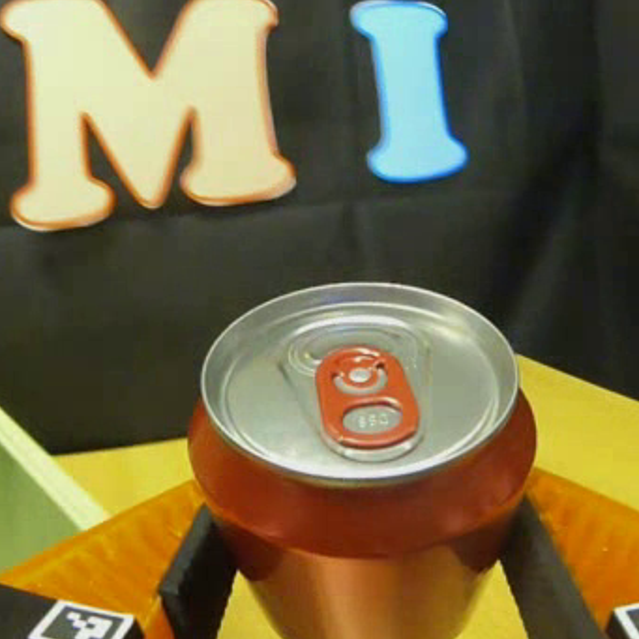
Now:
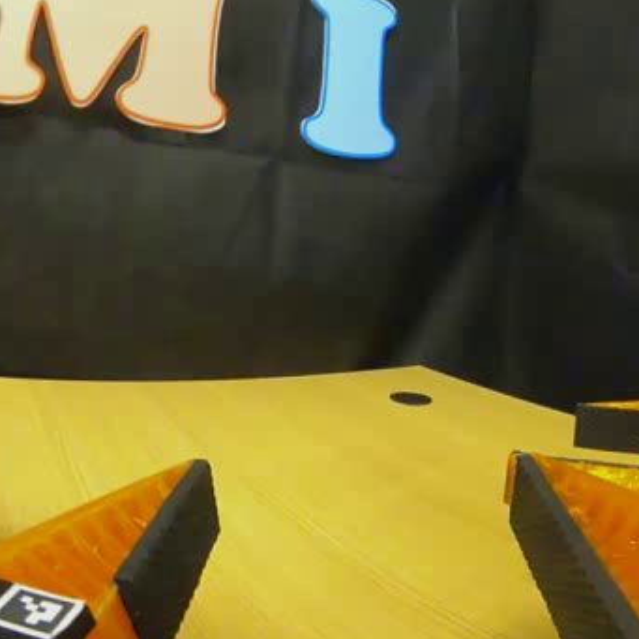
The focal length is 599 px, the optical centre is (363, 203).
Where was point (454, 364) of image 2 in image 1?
[544, 347]
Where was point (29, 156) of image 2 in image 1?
[117, 258]
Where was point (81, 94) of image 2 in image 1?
[149, 195]
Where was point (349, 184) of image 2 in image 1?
[428, 204]
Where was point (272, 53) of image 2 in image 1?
[325, 83]
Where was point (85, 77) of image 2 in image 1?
[148, 177]
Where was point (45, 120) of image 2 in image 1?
[123, 226]
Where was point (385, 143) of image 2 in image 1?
[456, 156]
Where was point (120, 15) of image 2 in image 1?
[164, 103]
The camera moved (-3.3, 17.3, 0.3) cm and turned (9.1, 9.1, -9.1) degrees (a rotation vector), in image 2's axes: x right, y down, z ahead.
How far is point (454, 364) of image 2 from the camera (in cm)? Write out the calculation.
Match in image 1: (544, 347)
Lens distortion: too large to triangulate
Depth ≈ 100.7 cm
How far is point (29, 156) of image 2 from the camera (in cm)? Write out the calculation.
Match in image 1: (117, 258)
Lens distortion: too large to triangulate
Depth ≈ 57.9 cm
